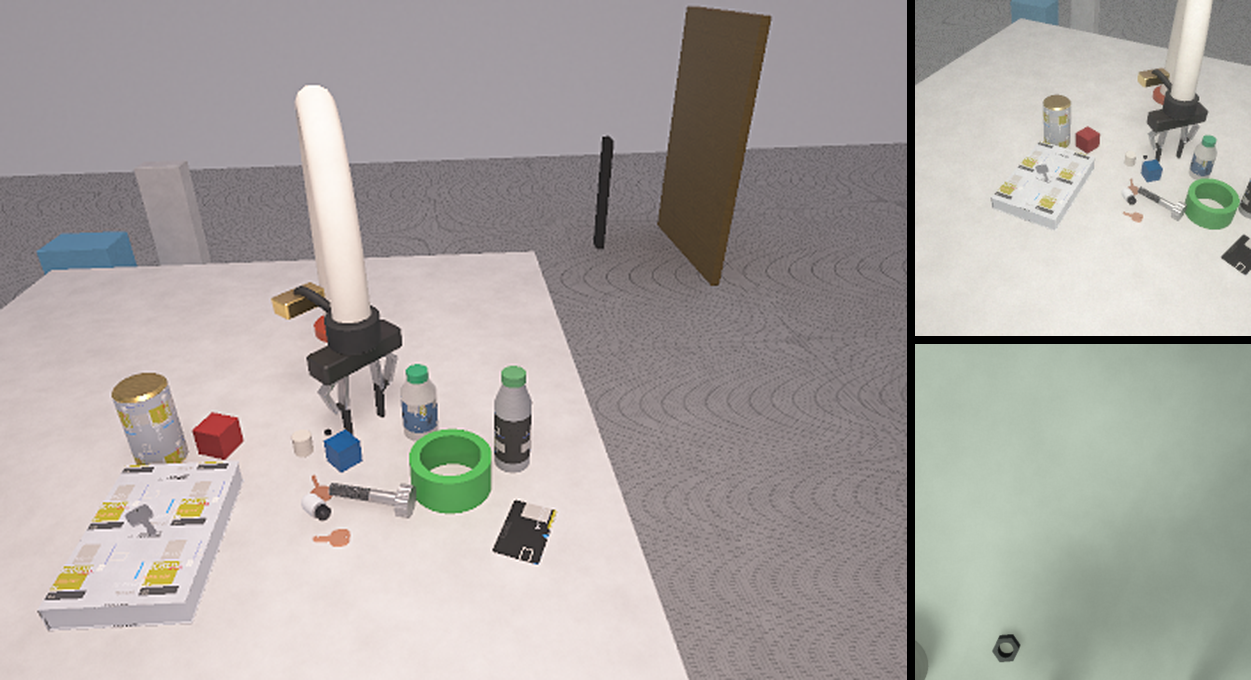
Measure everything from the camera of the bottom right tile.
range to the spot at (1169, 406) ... 16.8 cm
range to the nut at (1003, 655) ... 16.5 cm
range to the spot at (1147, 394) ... 16.8 cm
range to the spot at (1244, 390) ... 16.9 cm
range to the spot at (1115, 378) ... 16.7 cm
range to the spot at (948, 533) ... 16.6 cm
